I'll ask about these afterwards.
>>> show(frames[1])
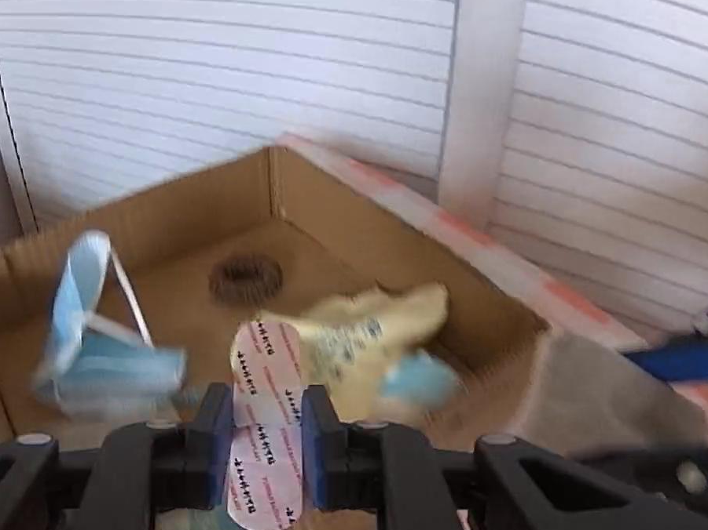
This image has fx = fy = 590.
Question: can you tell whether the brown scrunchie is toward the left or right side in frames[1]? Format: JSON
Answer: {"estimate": "left"}

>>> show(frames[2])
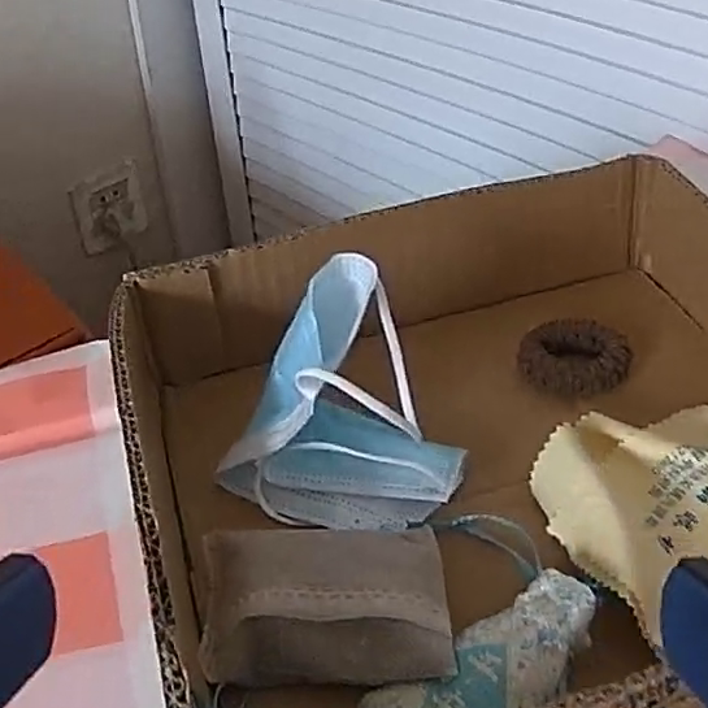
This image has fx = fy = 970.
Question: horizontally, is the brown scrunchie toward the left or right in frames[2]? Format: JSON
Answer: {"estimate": "right"}

